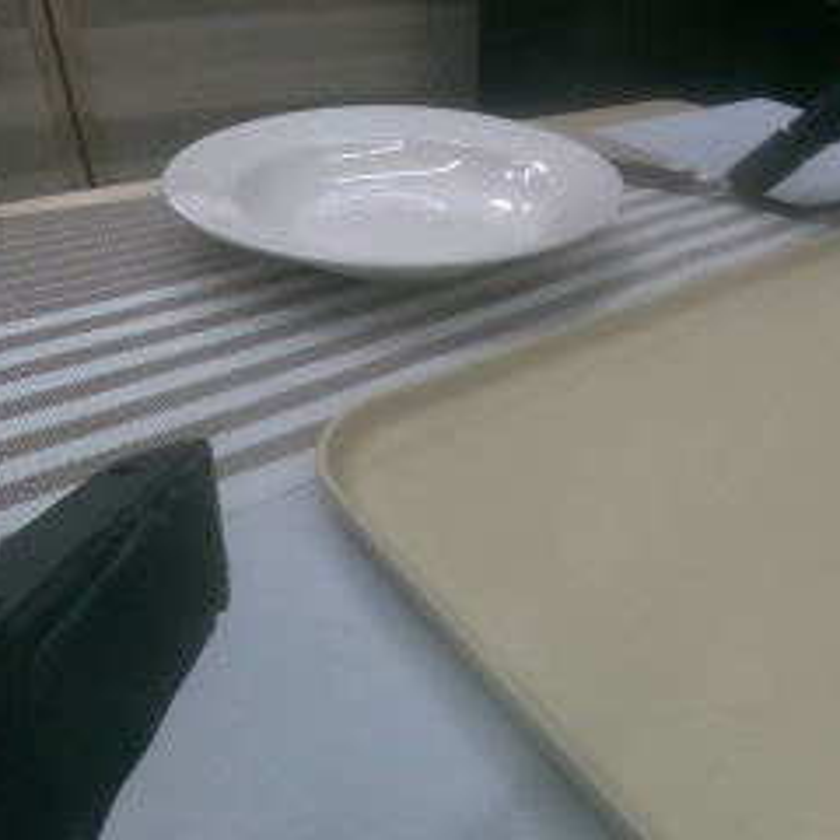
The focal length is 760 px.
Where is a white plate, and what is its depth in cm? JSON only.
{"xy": [379, 190], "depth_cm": 41.3}
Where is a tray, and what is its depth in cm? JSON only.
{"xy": [638, 498], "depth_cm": 23.1}
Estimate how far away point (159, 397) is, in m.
0.264
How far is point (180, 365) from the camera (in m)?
0.280
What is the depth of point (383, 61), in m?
1.638
